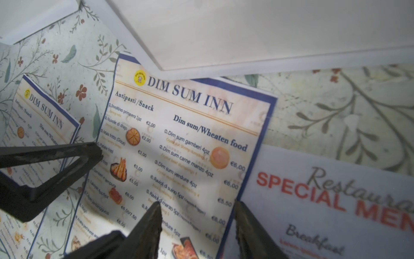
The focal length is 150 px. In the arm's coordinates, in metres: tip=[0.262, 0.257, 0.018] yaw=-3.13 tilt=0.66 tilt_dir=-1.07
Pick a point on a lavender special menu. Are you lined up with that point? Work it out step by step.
Lavender special menu: pixel (336, 201)
Going straight down, the gripper lands at: (206, 204)
Offset right in the picture ≈ 0.075 m
Offset up in the picture ≈ 0.011 m
Picture right, in the arm's axes = (cos(yaw), sin(yaw)) = (cos(-3.13), sin(-3.13)) = (-1.000, -0.012)
Picture up, in the arm's axes = (-sin(yaw), cos(yaw)) = (0.012, -1.000)
Move = offset right × picture right + offset up × picture up = 0.075 × (-1.000, -0.012) + 0.011 × (0.012, -1.000) = (-0.075, -0.012) m
Goal = tip + move = (0.262, 0.257) + (-0.075, -0.012) = (0.187, 0.245) m
Length of the move = √((-0.075)² + (-0.012)²) = 0.076 m
Lined up (within 0.02 m)? 0.076 ≥ 0.02, so no
